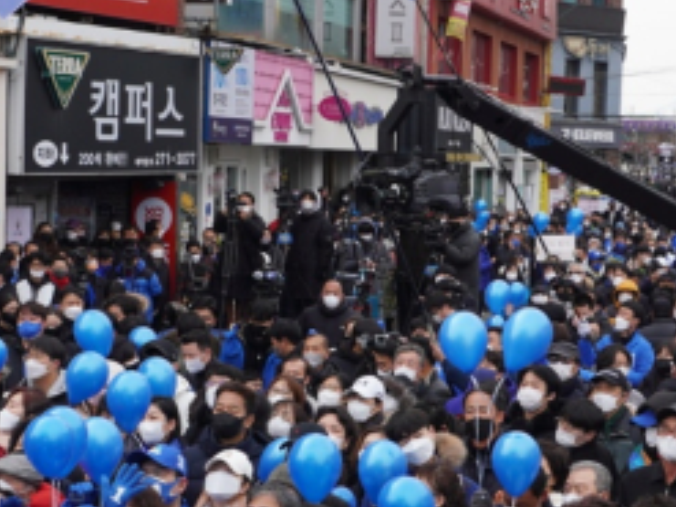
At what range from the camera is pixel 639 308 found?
51.6ft

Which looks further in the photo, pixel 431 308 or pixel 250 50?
pixel 250 50

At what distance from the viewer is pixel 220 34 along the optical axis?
28.1m

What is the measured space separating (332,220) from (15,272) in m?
3.33

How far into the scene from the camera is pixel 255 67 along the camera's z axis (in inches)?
1140

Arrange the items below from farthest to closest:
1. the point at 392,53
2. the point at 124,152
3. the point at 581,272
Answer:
1. the point at 392,53
2. the point at 124,152
3. the point at 581,272

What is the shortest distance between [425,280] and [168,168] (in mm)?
12014

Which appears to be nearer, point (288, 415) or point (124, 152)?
point (288, 415)

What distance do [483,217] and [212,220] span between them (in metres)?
5.48

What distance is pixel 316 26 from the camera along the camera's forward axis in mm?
34602

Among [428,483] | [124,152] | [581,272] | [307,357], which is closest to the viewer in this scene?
[428,483]

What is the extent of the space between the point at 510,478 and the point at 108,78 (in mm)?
16934

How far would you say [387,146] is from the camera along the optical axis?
8897 millimetres

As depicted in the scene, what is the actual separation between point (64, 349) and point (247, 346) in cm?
457

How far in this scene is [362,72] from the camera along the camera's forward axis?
1439 inches

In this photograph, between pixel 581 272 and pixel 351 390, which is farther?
pixel 581 272

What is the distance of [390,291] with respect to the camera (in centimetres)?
1626

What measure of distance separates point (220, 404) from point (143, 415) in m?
0.43

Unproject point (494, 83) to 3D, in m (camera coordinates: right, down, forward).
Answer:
(5.20, -5.65, 54.69)

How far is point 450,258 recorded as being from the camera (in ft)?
47.2

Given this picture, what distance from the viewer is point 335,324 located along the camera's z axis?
13922mm

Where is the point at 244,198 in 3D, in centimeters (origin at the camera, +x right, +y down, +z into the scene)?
(-114, -67, 2009)

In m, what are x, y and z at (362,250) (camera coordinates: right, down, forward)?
(0.23, -0.03, 15.04)
